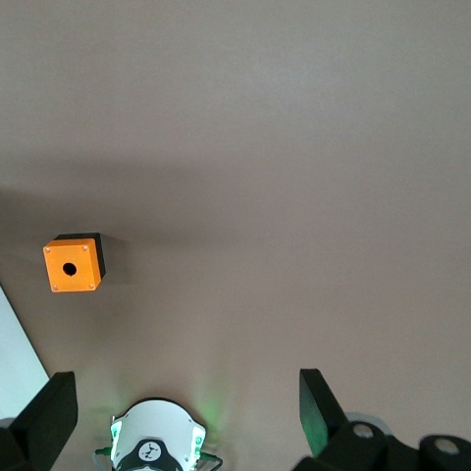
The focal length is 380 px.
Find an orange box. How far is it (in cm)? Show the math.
Location: (75, 260)
Opposite edges: (45, 264), (102, 261)
Size in pixels = sqrt((102 - 45)^2 + (264 - 261)^2) = 57 px
Actual size: about 8.8 cm
Distance from the camera = focal length * actual size / size in pixels = 380 * 8.8 / 57 = 58.7 cm
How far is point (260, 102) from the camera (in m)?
0.572
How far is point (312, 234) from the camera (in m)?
0.641
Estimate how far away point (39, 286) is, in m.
0.676
